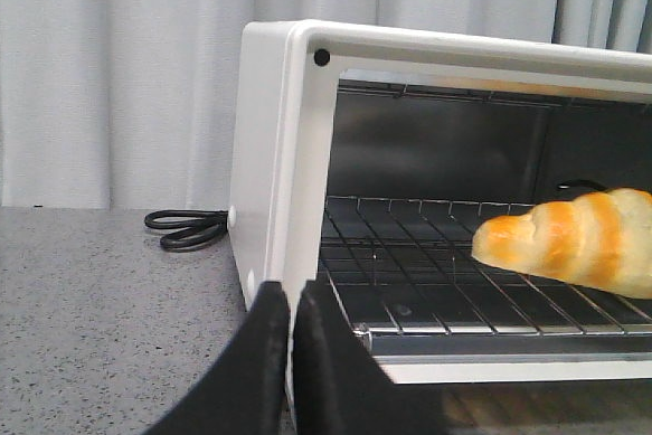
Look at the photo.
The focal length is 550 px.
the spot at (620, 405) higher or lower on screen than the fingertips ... lower
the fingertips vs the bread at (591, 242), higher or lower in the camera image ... lower
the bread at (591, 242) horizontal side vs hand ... right
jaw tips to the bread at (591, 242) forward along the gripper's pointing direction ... 16.0 centimetres
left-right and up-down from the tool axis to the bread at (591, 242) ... right by 15.8 centimetres / down by 6.9 centimetres
